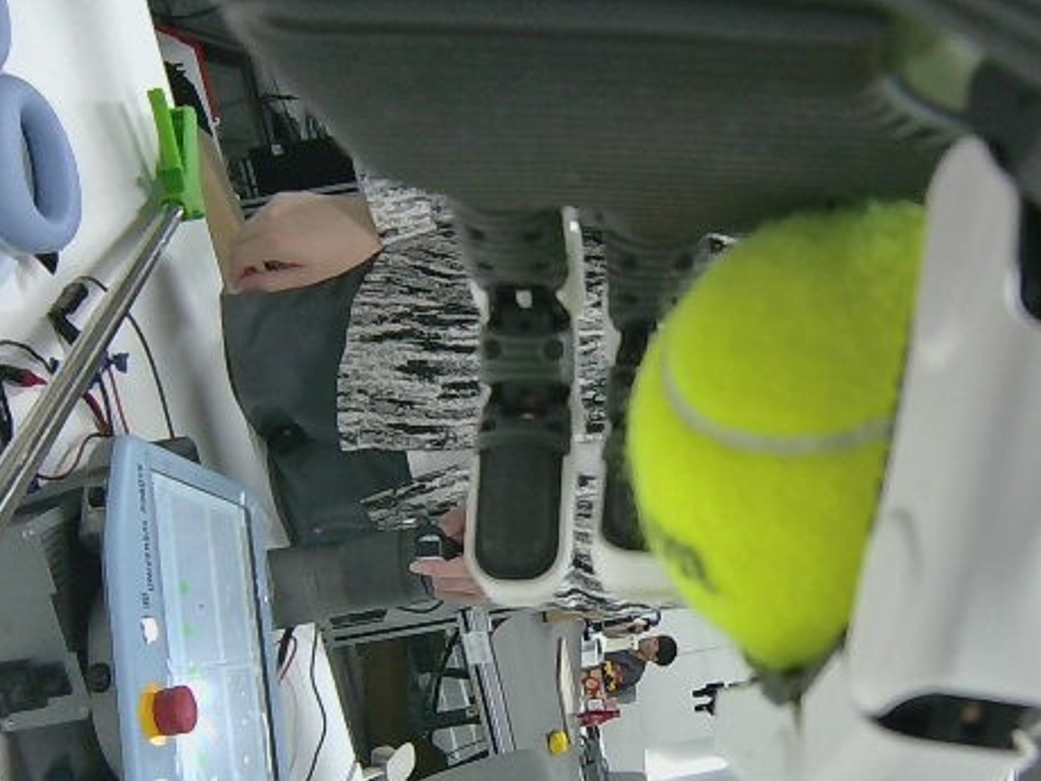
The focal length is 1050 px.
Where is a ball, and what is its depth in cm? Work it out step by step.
Location: (763, 404)
Endpoints: (725, 630), (796, 215)
Apparent span = sqrt((796 - 725)**2 + (630 - 215)**2) = 421 px
Real span ~ 4.1 cm
Depth = focal length * real span / apparent span = 1050 * 4.1 / 421 = 10.2 cm
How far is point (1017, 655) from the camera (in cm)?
7.8
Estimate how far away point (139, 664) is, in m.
0.607
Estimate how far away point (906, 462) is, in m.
0.079
